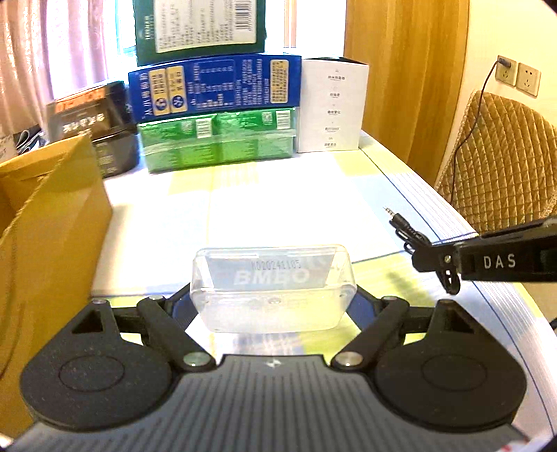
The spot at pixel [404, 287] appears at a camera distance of 24.5 centimetres.
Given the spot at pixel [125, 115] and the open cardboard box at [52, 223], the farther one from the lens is the spot at pixel [125, 115].
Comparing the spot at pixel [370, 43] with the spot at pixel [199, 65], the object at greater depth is the spot at pixel [370, 43].
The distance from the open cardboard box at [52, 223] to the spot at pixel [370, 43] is 72.9 centimetres.
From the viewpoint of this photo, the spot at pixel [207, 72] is 33.9 centimetres away.
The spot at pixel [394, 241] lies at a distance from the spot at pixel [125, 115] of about 45.9 centimetres.
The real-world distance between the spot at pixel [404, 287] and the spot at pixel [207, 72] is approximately 39.3 centimetres.
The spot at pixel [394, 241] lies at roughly 29.9 centimetres from the camera.
